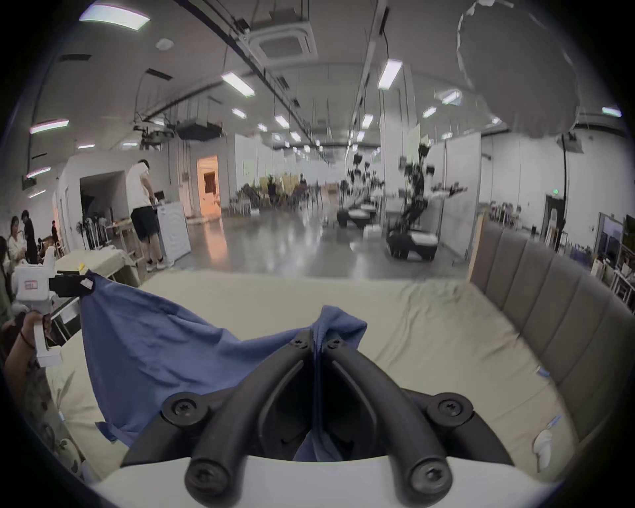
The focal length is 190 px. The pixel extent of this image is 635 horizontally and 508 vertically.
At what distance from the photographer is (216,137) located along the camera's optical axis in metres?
5.93

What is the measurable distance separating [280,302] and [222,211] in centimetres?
748.3

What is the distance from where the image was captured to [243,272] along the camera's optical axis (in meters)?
2.13

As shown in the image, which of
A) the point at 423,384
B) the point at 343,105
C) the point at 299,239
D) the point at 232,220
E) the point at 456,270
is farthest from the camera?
the point at 343,105

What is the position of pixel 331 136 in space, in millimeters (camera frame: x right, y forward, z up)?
(631, 7297, 5268)

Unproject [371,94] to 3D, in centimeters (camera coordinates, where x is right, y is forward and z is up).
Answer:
(204.4, 519.9, 605.0)

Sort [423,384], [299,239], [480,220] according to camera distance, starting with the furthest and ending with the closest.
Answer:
1. [299,239]
2. [480,220]
3. [423,384]

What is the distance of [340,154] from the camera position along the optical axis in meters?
7.48

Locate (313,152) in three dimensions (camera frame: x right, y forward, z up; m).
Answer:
(-0.159, 7.403, 4.403)

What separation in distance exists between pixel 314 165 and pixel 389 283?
774.8cm

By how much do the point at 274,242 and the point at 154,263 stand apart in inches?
82.07

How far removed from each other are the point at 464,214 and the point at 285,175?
711.9 centimetres

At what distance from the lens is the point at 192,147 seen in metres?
6.14

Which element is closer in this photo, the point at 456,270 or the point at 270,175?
the point at 456,270

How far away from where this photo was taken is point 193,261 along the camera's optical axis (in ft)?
7.94

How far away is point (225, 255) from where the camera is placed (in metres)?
2.64

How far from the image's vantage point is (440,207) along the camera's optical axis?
2.85 meters

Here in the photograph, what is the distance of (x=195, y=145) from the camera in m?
6.10

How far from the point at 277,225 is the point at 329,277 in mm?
2913

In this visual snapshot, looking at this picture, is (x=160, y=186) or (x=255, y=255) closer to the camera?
(x=255, y=255)

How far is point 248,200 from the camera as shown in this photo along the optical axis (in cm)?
624.8

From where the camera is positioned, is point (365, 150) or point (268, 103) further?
point (365, 150)

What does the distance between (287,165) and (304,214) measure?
3.29m
